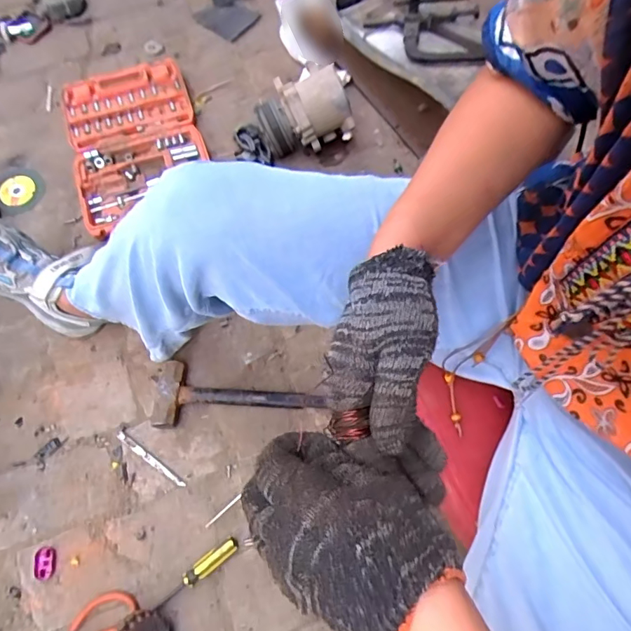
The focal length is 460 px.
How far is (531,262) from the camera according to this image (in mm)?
357

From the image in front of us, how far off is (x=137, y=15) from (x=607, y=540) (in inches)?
52.83

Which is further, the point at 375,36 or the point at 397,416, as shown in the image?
the point at 375,36

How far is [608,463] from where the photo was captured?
378 millimetres

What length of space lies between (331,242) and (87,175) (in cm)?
71.0

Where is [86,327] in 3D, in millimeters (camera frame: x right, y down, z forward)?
(-375, 20, 762)

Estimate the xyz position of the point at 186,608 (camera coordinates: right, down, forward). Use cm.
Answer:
(-17.6, 40.2, 63.7)

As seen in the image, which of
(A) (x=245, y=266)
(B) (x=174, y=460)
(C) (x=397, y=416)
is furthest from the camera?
(B) (x=174, y=460)

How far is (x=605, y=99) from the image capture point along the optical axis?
276 mm

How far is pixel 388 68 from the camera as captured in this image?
2.997 ft

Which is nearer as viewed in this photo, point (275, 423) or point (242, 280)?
point (242, 280)

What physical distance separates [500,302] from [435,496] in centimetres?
21.7

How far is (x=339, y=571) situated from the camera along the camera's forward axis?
0.212 meters

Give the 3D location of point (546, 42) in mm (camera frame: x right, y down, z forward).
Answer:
(152, -180, 307)

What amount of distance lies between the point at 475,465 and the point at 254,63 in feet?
3.192

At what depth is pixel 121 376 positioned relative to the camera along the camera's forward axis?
76.4cm

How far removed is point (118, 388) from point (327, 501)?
2.061 feet

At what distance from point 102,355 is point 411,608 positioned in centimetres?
70.5

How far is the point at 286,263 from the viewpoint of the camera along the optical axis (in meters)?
0.403

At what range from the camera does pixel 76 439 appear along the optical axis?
727 mm

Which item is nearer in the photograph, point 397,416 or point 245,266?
point 397,416

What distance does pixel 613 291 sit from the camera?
263mm

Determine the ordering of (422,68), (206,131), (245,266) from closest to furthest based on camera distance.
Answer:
1. (245,266)
2. (422,68)
3. (206,131)
